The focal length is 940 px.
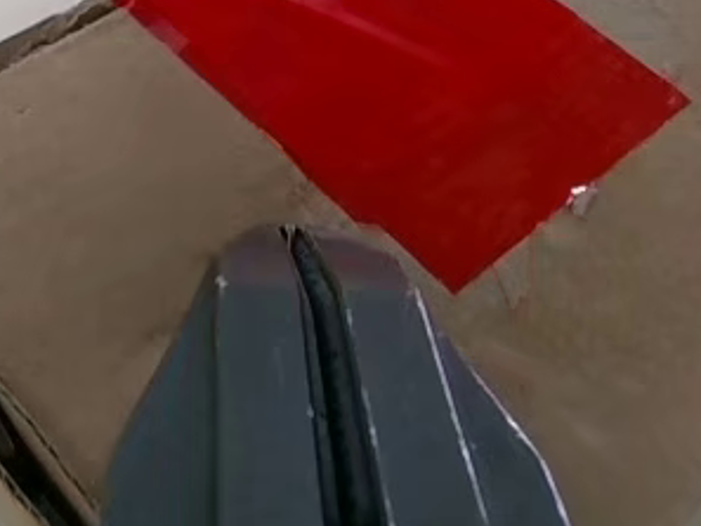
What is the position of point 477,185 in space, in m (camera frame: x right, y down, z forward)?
(0.015, -0.009, 0.112)

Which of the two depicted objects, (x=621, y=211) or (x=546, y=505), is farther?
(x=621, y=211)

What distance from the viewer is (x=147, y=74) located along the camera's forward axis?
11.3 cm

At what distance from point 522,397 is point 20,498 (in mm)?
53

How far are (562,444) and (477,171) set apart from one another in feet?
0.110

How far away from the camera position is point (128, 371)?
0.093 metres

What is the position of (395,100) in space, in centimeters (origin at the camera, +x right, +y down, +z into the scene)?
(0.5, -2.0, 11.7)

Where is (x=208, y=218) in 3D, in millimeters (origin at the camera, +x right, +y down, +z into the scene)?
(-16, -5, 104)

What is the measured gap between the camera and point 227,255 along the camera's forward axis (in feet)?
0.289

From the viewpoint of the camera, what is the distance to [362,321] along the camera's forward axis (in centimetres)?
7.4

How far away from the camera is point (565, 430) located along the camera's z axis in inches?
3.88

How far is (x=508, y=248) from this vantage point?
108mm

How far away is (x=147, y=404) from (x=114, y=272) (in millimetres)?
33

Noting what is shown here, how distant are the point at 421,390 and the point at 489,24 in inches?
2.82

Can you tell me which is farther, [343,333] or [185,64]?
[185,64]

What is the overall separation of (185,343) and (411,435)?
0.071 feet

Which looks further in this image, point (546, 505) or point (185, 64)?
point (185, 64)

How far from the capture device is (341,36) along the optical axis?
0.121m

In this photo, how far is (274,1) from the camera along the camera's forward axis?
12.2cm

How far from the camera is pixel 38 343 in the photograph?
3.67 inches

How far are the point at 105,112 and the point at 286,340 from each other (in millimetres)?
52
